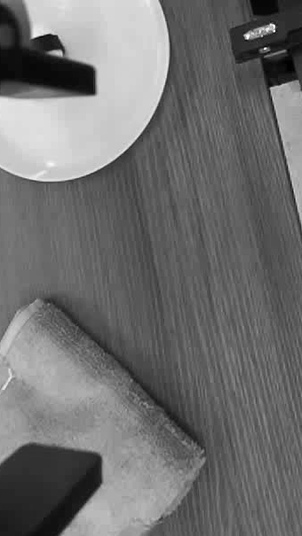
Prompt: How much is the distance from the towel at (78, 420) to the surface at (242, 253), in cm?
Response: Somewhere around 17.0 cm.

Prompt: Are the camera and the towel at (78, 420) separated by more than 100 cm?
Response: No.

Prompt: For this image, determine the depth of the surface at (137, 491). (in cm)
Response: It's 47.9 cm away.

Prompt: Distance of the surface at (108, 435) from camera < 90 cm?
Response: Yes.

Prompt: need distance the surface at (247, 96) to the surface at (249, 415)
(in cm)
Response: Roughly 22.5 cm.

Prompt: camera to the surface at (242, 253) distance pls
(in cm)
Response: Its depth is about 46.8 cm.

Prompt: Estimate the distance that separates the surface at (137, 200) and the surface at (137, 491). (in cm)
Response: It comes to 20.5 cm.

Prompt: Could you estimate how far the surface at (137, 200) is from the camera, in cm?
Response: Somewhere near 49.4 cm.

